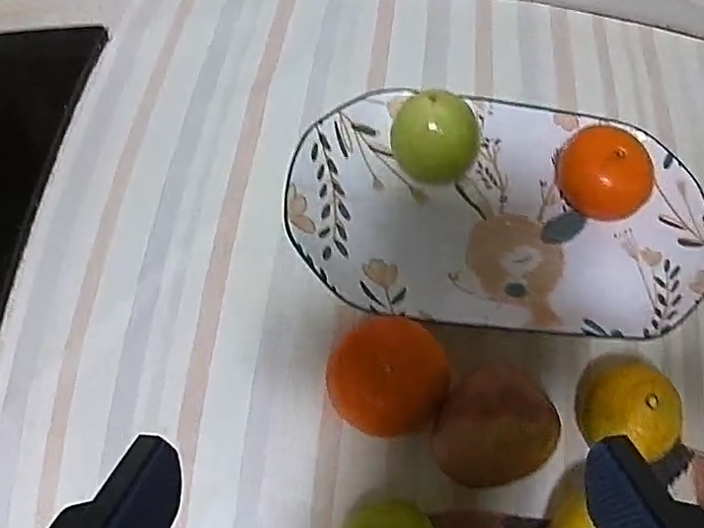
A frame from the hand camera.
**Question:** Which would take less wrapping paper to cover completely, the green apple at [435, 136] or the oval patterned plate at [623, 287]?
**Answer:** The green apple

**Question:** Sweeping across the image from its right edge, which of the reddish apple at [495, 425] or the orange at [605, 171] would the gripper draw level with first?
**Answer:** The orange

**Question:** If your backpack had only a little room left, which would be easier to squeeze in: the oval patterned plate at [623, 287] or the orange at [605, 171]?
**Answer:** The orange

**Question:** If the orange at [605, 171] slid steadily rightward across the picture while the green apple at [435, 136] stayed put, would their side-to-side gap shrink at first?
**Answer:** No

